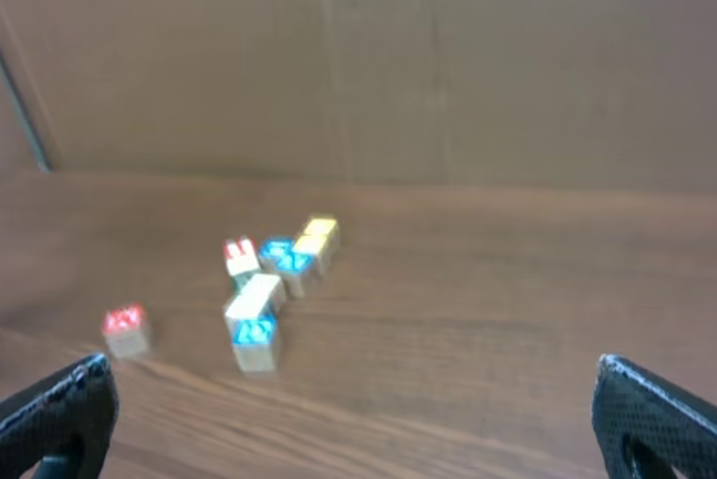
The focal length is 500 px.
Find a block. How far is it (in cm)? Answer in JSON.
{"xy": [127, 323], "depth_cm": 43.0}
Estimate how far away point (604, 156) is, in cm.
57.0
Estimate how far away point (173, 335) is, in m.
0.456
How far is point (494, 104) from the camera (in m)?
0.594
